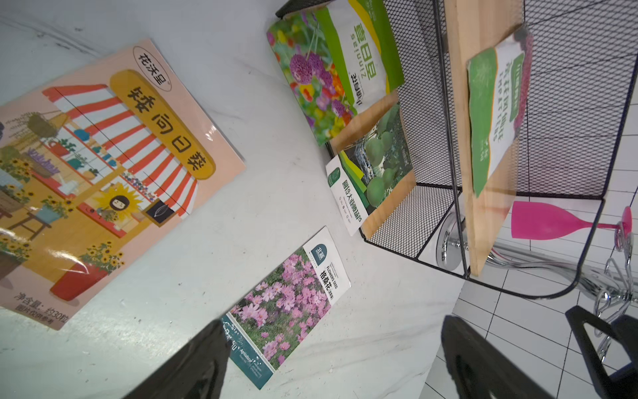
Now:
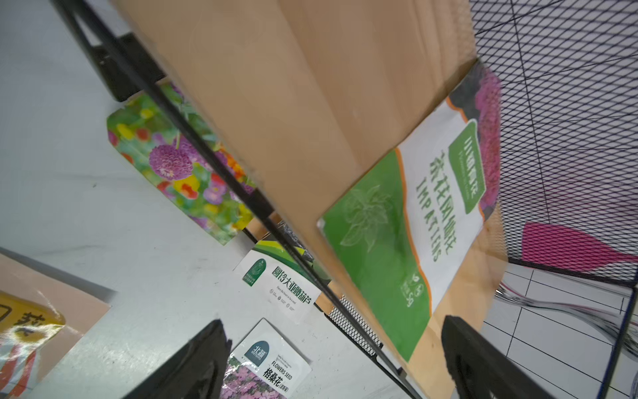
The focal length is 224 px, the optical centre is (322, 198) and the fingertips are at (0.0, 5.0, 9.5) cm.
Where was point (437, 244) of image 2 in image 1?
[498, 126]
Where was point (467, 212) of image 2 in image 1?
[510, 120]
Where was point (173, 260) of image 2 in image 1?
[282, 150]
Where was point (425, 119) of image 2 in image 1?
[504, 39]
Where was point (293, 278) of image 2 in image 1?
[353, 196]
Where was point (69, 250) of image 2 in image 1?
[227, 115]
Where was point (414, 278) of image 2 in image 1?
[486, 142]
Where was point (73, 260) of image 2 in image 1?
[228, 124]
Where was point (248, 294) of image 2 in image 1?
[321, 198]
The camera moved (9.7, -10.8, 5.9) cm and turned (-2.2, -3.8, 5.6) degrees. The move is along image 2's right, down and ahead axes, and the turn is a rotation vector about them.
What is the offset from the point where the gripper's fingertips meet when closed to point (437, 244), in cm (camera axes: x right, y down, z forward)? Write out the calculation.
Match in image 1: (498, 126)
Lens distortion: small
Without the rotation = (498, 126) rotated by (2.2, 3.8, -5.6) degrees = (517, 93)
Disparity in y = 93 − 244 = -151 px
Pixels from centre = 93 − 198 = -105 px
Depth = (focal length × move down − pixels from centre × move ahead) / disparity = (224 × (-10.8) − (-105) × 5.9) / (-151) = (-2419.2 − (-619.5)) / (-151) = -1799.7 / (-151) = 11.9 cm
Right of the camera = (x − centre x) × depth / focal length = (437 − 322) × 11.9 / 224 = 6.1 cm
Down from the camera = (y − centre y) × depth / focal length = (244 − 198) × 11.9 / 224 = 2.4 cm
Offset = (right, down, depth) − fingertips = (6.1, 2.4, 11.9) − (0.0, 5.0, 9.5) = (6.1, -2.6, 2.4) cm
Between the fingers? no
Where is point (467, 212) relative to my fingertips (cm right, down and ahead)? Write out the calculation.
Match in image 1: (510, 120)
Lens distortion: small
Without the rotation = (510, 120) rotated by (2.2, 3.8, -5.6) degrees = (530, 85)
Disparity in y = 85 − 212 = -127 px
Pixels from centre = 85 − 198 = -113 px
Depth = (focal length × move down − pixels from centre × move ahead) / disparity = (224 × (-10.8) − (-113) × 5.9) / (-127) = (-2419.2 − (-666.7)) / (-127) = -1752.5 / (-127) = 13.8 cm
Right of the camera = (x − centre x) × depth / focal length = (467 − 322) × 13.8 / 224 = 8.9 cm
Down from the camera = (y − centre y) × depth / focal length = (212 − 198) × 13.8 / 224 = 0.9 cm
Offset = (right, down, depth) − fingertips = (8.9, 0.9, 13.8) − (0.0, 5.0, 9.5) = (8.9, -4.1, 4.3) cm
Between the fingers? no
